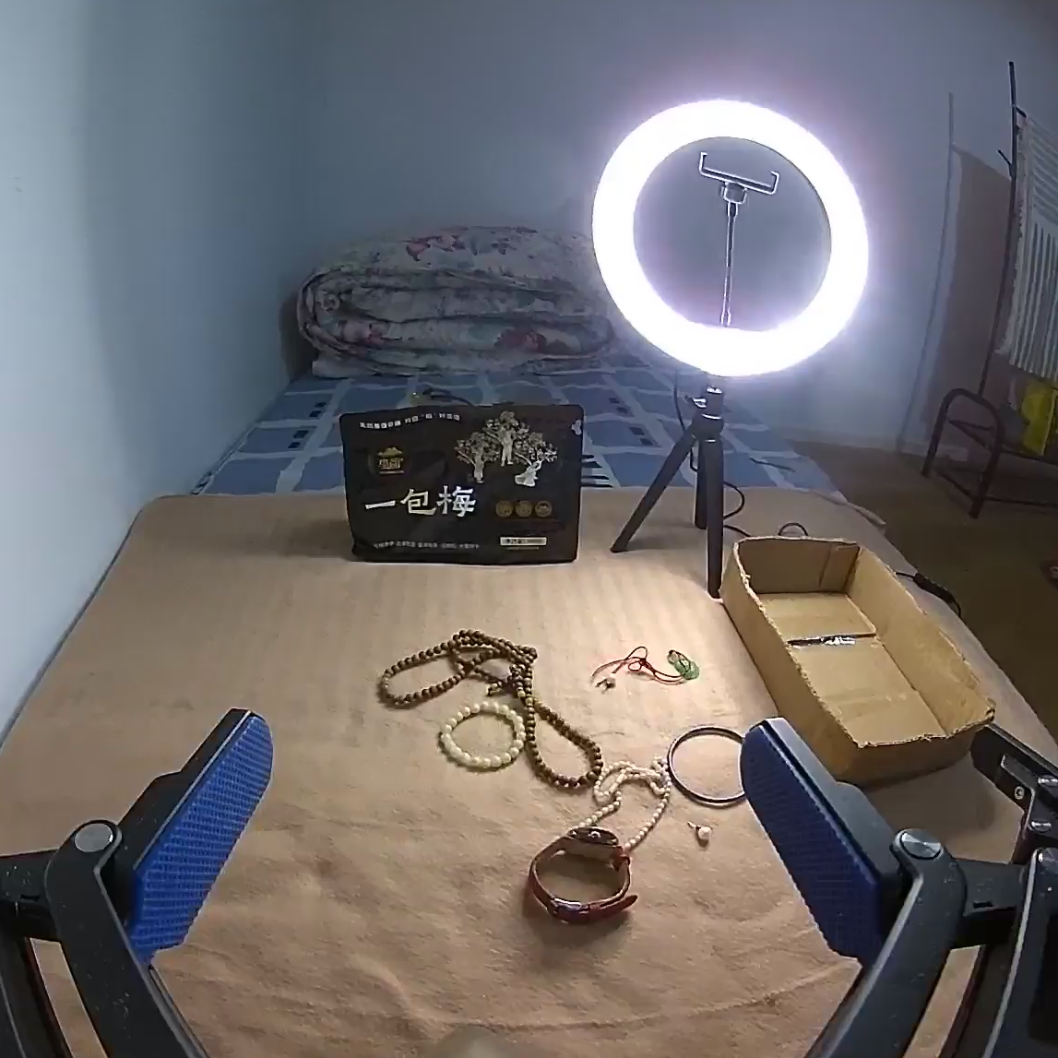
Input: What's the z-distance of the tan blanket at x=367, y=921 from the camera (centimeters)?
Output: 27.1 centimeters
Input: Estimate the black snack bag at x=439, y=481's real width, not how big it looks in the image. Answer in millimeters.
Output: 158 millimeters
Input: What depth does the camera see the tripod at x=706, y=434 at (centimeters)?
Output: 52.5 centimeters
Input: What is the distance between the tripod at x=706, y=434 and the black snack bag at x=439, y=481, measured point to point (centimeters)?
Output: 26.9 centimeters
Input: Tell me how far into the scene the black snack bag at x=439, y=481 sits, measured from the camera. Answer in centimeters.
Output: 56.0 centimeters
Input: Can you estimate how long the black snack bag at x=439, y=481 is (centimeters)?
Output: 23.4 centimeters
